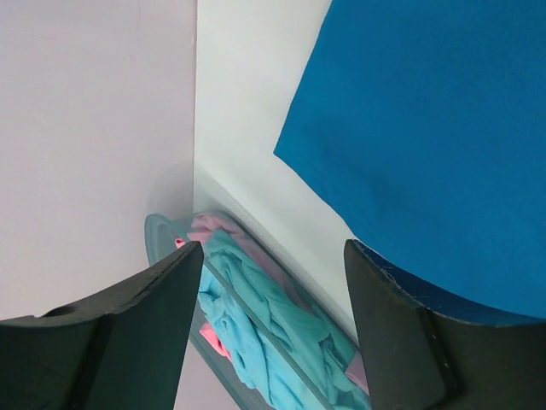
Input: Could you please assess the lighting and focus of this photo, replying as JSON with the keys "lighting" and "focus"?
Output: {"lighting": "bright enough to see clearly", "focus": "mostly clear, slightly soft"}
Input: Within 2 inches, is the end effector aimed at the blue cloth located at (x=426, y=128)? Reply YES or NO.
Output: NO
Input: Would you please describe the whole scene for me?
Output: A blue cloth lies flat on a white surface, seen between two dark gripper fingers at the bottom of the view. Beside the surface is a greenish container holding crumpled teal, light blue and pink fabrics. A plain pale area fills the left side.
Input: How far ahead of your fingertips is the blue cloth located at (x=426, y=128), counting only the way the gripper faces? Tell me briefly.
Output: Approximately 2.5 inches.
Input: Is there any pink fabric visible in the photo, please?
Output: Yes, some pink fabric is visible.
